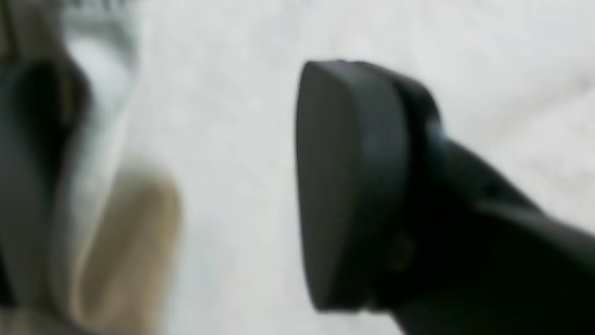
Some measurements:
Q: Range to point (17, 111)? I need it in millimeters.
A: about 85 mm
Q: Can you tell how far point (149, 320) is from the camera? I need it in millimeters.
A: about 139 mm
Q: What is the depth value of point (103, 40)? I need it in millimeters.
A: about 101 mm
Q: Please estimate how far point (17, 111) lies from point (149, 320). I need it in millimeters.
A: about 71 mm
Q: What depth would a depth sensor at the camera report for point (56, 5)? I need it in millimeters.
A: about 95 mm
